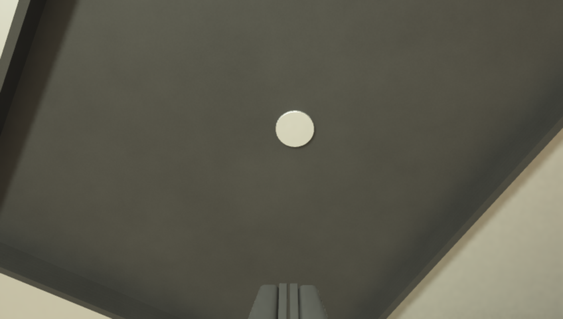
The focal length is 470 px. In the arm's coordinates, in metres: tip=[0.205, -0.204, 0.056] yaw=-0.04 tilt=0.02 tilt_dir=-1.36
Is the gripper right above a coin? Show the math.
Coin: pixel (295, 128)
Where the gripper would land: (288, 116)
Gap right in the image ~ 0.003 m
Gap up in the image ~ -0.007 m
Image right, in the arm's axes = (cos(yaw), sin(yaw)) = (cos(-0.04), sin(-0.04)) = (0.999, -0.040)
Image up, in the arm's axes = (-sin(yaw), cos(yaw)) = (0.040, 0.999)
Move = gap right * image right + gap up * image up = 0.003 * (0.999, -0.040) + (-0.007) * (0.040, 0.999) = (0.003, -0.007) m
Target = tip + move = (0.205, -0.204) + (0.003, -0.007) = (0.208, -0.211) m
Length of the move = sqrt(0.003**2 + (-0.007)**2) = 0.008 m
Lined up (within 0.02 m)? 0.008 < 0.02, so yes
